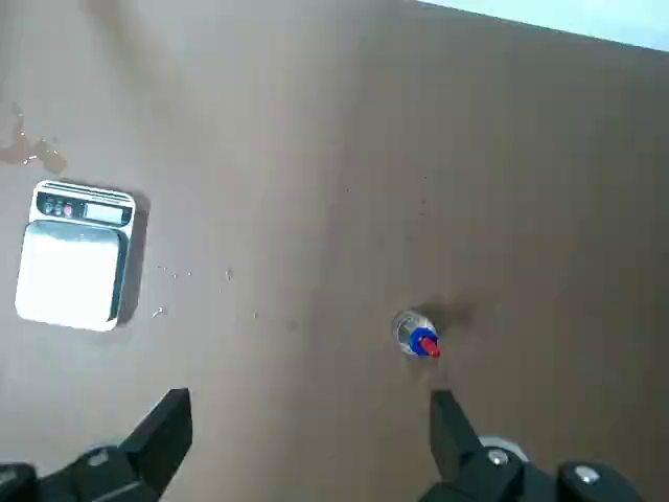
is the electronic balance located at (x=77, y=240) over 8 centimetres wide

Yes.

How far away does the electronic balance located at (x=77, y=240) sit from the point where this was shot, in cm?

57.5

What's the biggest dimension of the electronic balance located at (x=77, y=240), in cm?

20.5

